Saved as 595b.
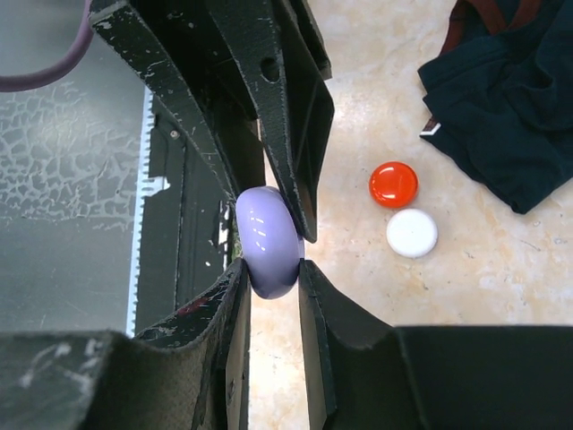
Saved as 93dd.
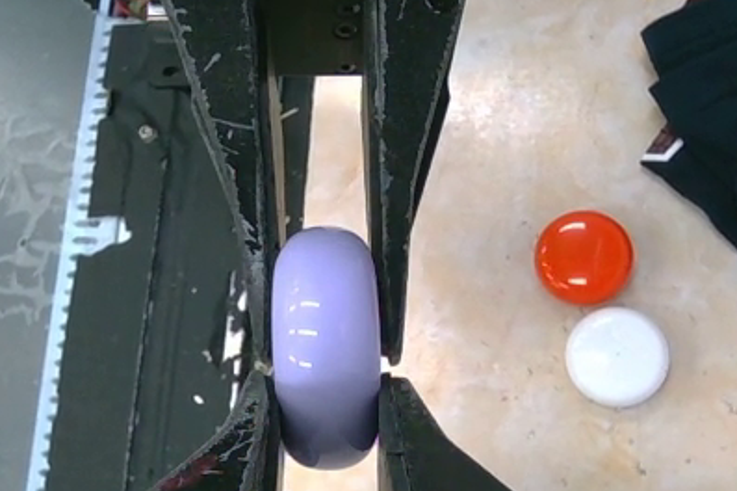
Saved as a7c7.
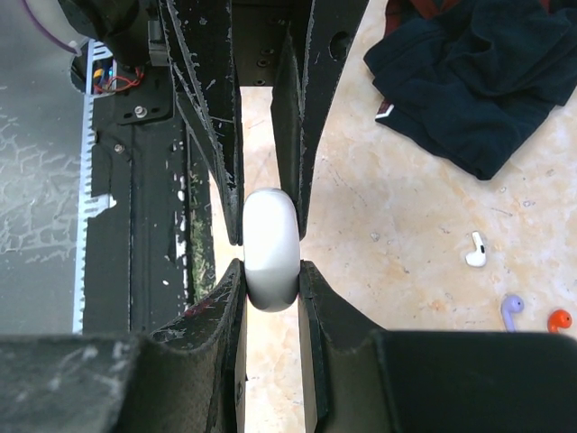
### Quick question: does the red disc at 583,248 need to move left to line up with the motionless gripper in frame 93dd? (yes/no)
yes

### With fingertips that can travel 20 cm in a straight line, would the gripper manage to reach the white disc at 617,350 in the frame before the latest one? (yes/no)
no

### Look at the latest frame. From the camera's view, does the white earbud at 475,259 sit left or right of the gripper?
right

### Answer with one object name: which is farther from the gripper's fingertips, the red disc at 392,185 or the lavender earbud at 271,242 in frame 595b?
the red disc

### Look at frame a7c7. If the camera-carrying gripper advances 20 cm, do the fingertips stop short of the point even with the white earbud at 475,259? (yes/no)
no

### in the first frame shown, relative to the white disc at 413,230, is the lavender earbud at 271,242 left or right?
left

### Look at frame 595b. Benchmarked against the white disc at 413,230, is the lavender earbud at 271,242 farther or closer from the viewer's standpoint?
closer

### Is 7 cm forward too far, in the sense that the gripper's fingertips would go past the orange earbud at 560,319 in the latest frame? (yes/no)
yes

